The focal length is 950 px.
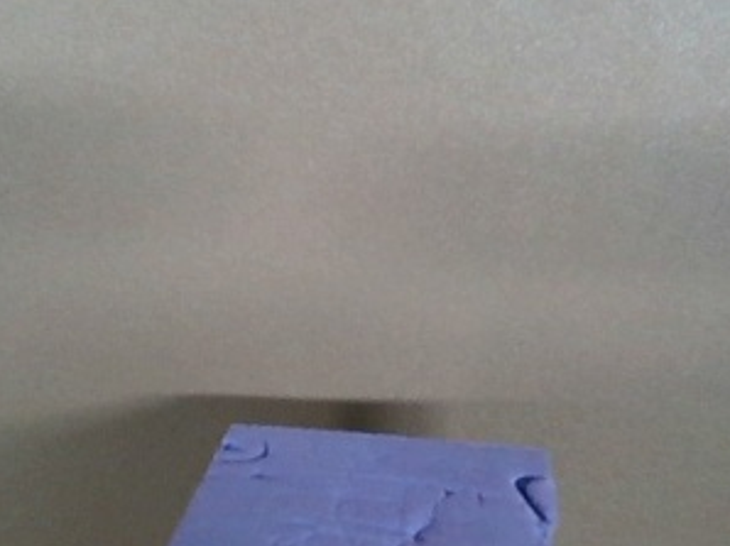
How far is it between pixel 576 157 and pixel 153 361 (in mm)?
101

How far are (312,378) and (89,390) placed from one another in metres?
0.048

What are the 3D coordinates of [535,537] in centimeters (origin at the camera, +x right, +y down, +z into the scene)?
(2.7, 4.2, 14.5)

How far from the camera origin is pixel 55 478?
0.209 meters

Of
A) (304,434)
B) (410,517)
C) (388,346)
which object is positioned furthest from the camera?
(388,346)

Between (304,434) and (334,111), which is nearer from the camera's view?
(304,434)

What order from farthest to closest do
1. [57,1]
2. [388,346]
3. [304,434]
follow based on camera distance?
1. [388,346]
2. [57,1]
3. [304,434]

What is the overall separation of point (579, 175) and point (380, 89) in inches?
1.83

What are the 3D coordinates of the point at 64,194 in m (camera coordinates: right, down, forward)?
(-0.060, -0.016, 0.197)

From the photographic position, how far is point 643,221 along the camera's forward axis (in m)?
0.208

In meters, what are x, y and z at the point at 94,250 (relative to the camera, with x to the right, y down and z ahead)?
(-0.056, -0.004, 0.200)

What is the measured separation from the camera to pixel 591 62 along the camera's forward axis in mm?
200

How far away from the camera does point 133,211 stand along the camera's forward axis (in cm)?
19.9

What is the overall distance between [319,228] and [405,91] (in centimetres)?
3.3

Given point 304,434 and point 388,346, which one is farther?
point 388,346

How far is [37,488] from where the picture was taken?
0.209m

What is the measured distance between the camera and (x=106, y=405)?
0.678 feet

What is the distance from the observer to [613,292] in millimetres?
211

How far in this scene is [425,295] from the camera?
8.17 inches

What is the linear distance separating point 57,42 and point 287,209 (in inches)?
2.15

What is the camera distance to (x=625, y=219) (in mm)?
208

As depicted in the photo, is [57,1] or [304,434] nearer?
[304,434]

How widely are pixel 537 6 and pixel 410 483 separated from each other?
0.335 feet
